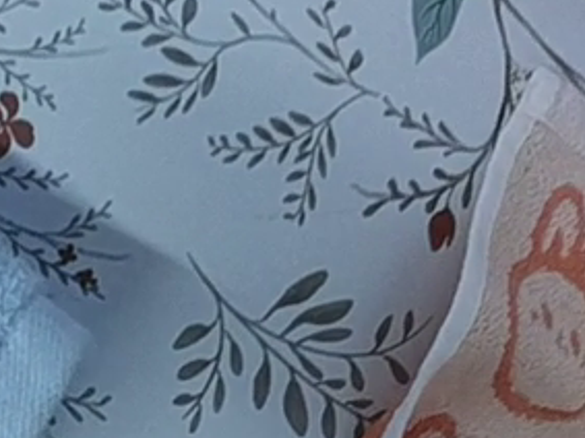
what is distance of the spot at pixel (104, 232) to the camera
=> 148 mm.
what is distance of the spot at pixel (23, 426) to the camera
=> 124 mm.
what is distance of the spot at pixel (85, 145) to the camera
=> 147 mm.
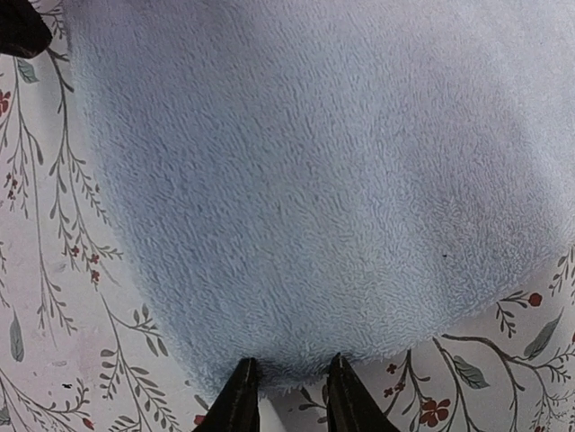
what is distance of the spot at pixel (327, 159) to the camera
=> 96 mm.
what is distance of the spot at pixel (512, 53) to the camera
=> 99 mm.
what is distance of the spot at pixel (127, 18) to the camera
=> 99 mm.
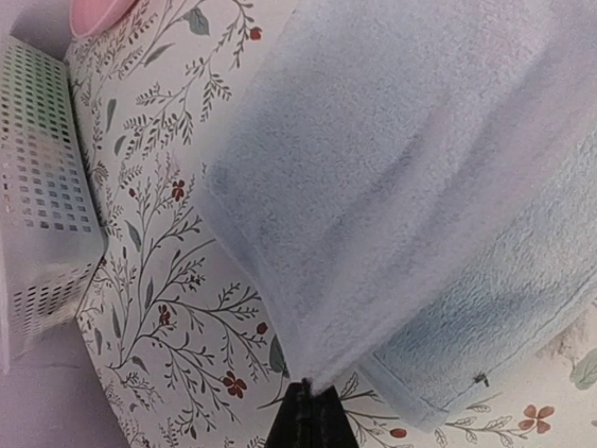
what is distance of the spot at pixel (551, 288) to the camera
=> 106 mm.
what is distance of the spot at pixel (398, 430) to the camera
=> 143 mm.
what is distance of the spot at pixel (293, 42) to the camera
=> 166 mm.
